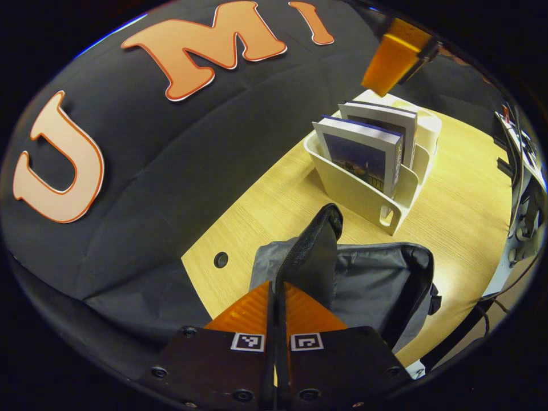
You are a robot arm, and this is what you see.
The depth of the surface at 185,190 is 45.9 centimeters.
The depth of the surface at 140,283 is 49.6 centimeters.
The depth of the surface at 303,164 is 58.2 centimeters.
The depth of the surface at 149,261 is 49.8 centimeters.
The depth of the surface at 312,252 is 15.7 centimeters.
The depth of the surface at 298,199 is 52.5 centimeters.
